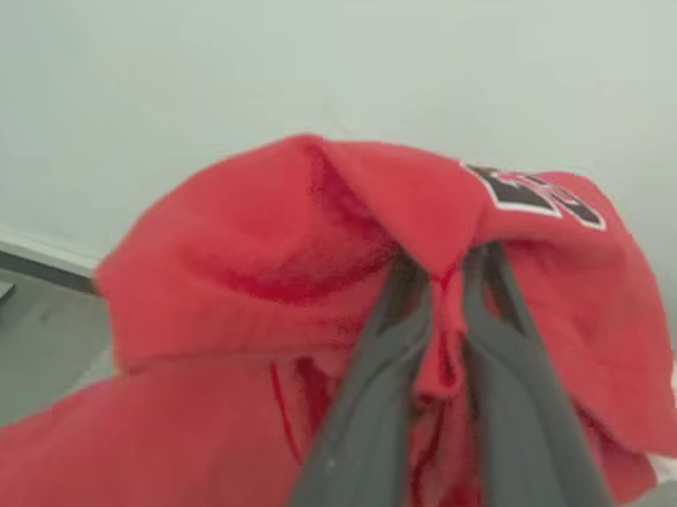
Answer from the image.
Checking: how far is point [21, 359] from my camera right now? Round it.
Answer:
Somewhere near 83 centimetres.
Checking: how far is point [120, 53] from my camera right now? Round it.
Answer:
Somewhere near 58 centimetres.
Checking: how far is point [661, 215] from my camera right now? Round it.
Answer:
Somewhere near 46 centimetres.
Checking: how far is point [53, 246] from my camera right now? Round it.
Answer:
Somewhere near 83 centimetres.
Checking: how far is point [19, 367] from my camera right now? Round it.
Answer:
Somewhere near 82 centimetres.
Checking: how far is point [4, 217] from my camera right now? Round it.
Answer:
Somewhere near 83 centimetres.
